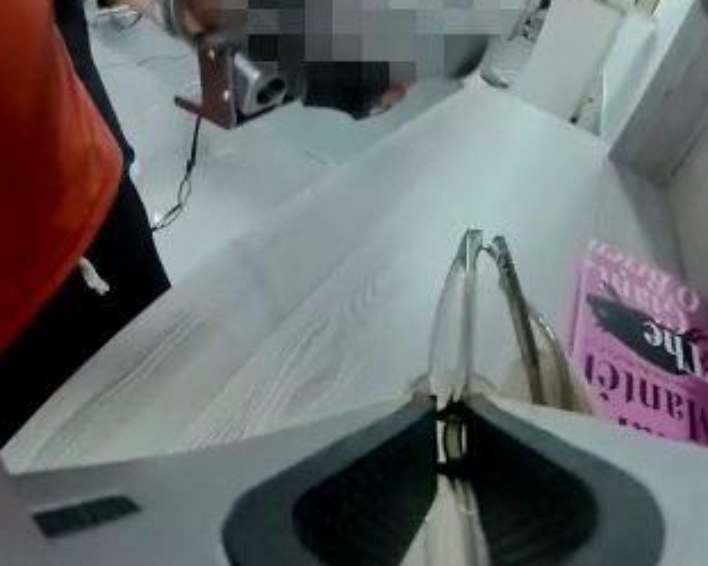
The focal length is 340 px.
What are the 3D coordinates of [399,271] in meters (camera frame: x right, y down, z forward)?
(0.039, -0.010, 0.303)

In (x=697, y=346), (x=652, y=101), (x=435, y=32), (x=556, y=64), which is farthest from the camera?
(x=556, y=64)

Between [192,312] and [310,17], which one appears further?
[192,312]

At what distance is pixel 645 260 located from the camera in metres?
0.341

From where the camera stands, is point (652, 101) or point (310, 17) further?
point (652, 101)

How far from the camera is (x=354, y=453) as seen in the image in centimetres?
7.7

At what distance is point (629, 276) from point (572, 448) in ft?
1.042

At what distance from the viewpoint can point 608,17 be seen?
0.862 m

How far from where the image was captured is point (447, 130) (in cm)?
47.2

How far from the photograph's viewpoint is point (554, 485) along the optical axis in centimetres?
6.2

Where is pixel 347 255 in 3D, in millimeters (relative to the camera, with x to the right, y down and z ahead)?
(-6, -24, 307)

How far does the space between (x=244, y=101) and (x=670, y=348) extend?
0.378 meters

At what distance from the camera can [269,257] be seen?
0.980 ft

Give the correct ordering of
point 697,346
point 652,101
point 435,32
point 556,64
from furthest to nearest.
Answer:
point 556,64 > point 652,101 > point 697,346 > point 435,32

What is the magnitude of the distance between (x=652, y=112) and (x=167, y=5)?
0.689 m

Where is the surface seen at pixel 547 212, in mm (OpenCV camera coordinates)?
(241, -85, 377)

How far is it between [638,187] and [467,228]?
1.335ft

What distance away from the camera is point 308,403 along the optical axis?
0.230m

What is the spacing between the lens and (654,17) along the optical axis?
0.858 meters

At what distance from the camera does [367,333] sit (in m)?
0.264

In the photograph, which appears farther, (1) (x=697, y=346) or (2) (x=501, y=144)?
(2) (x=501, y=144)

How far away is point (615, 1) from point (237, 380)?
167.2cm

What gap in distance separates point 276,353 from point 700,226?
1.795 ft
